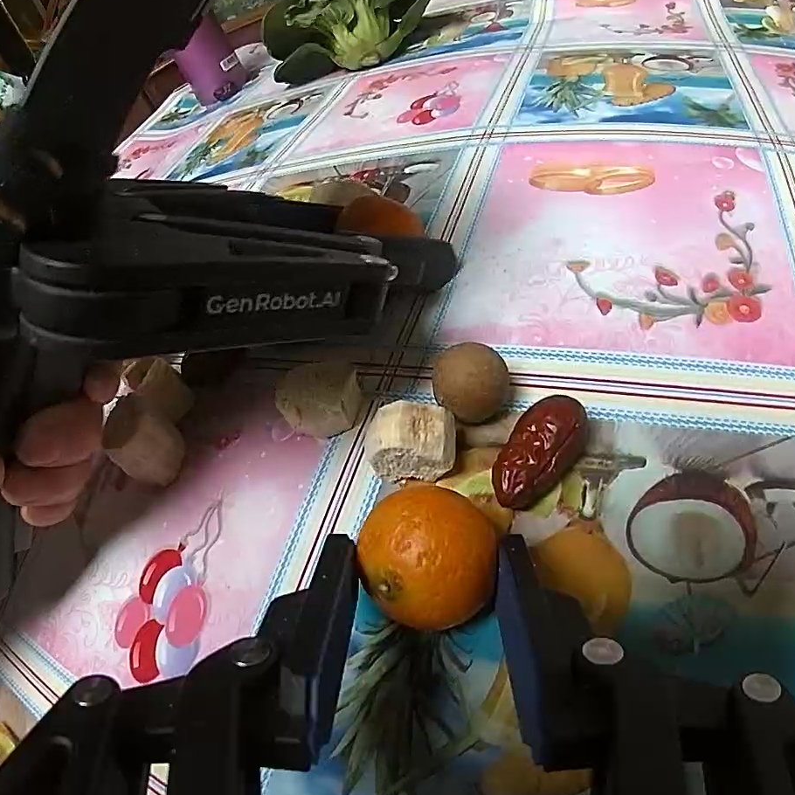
Query: To drag a selection box from the center of the orange at (427, 551) to the center of the brown round fruit at (471, 377) in top-origin pixel coordinates, would the y displacement be positive or negative? Return JSON.
Result: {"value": "negative"}
Query: With a barrier placed midway between the red date and the purple cylinder at (209, 62), which side of it in the image, right or left, would the arm reach to grab the purple cylinder at (209, 62)? Return JSON.
Result: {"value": "left"}
Query: Starting at the orange at (427, 551) in the picture, which horizontal direction leads away from the red date, right or left? Return JSON.
Result: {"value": "left"}
Query: If x runs from the photo's left edge rightward, is the purple cylinder at (209, 62)'s x minus the brown round fruit at (471, 377)'s x positive? Return JSON.
Result: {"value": "no"}
